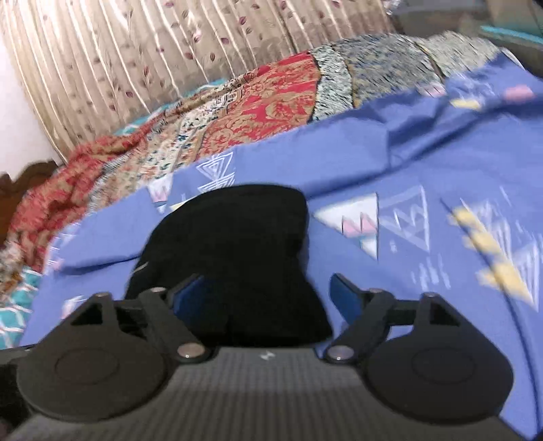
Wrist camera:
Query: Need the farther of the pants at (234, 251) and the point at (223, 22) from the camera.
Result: The point at (223, 22).
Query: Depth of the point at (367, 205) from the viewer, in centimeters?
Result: 31.0 centimeters.
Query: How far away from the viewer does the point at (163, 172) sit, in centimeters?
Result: 51.9 centimeters.
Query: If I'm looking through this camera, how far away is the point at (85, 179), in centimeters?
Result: 73.0 centimeters.
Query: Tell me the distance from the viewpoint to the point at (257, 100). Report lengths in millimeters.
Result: 563 millimeters.
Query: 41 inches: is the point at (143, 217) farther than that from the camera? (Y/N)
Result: N.
